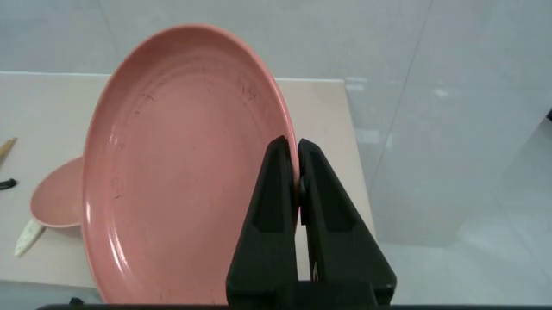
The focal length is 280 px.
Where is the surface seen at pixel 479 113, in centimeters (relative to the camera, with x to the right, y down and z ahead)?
(59.6, -12.1, 79.3)

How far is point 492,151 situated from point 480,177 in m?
0.13

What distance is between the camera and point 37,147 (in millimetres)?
572

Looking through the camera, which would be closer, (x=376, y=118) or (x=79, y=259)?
(x=79, y=259)

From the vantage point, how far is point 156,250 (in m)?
0.16

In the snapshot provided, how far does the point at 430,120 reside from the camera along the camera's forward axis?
2.723 ft

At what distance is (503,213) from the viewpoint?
4.258 ft

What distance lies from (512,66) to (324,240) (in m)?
0.90

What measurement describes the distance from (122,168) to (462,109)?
899 millimetres

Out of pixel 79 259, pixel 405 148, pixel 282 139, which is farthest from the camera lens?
pixel 405 148

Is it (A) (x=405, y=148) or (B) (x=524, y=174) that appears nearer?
(A) (x=405, y=148)

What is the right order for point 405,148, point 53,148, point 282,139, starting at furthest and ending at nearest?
point 405,148 > point 53,148 > point 282,139

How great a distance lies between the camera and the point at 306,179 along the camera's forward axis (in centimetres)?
9.9

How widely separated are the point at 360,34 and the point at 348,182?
1.345ft

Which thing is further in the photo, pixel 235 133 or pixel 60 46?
pixel 60 46

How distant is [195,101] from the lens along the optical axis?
0.517 feet

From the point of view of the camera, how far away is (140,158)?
175 mm

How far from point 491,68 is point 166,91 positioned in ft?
2.78

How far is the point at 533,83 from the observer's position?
0.72 metres

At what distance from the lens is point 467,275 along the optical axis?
3.602ft

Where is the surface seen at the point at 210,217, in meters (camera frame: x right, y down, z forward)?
(-0.033, 0.034, 0.151)

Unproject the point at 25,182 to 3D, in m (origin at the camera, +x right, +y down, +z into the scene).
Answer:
(-0.433, 0.049, 0.494)

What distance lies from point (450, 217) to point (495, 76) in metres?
0.63
